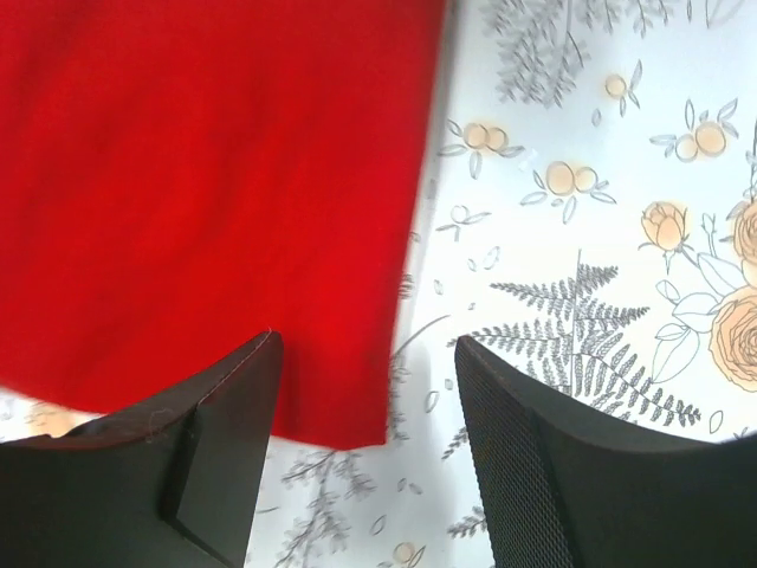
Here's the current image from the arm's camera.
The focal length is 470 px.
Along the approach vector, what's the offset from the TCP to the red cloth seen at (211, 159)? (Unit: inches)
2.7 inches
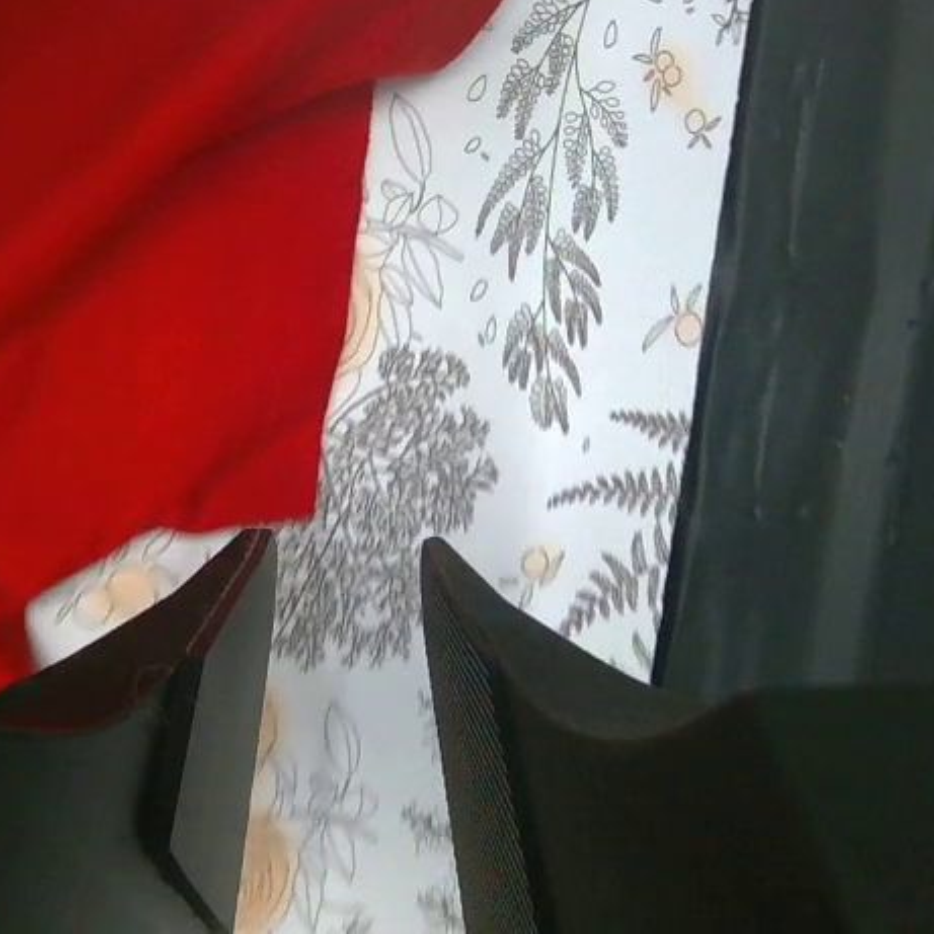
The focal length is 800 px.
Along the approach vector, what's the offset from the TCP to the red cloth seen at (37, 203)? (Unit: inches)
2.7 inches
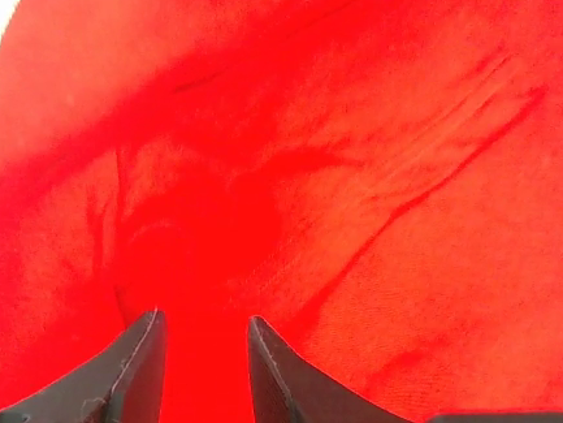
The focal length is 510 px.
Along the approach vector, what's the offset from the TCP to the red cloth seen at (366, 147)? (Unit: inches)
3.3 inches
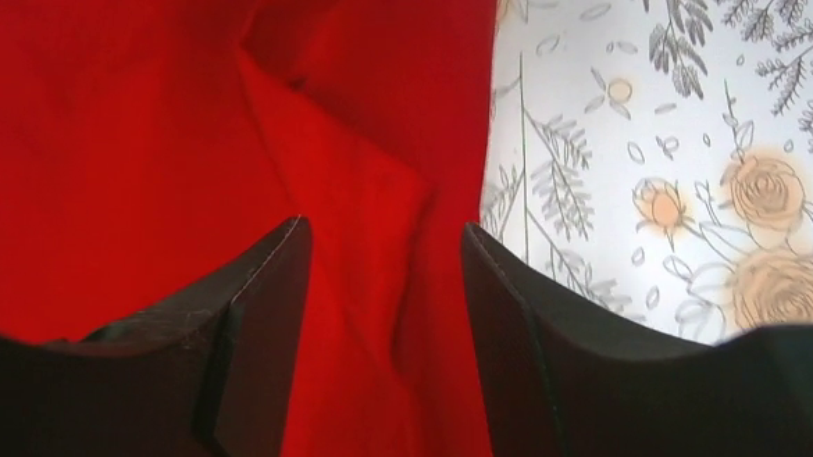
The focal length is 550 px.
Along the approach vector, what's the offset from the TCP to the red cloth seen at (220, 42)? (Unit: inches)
4.2 inches
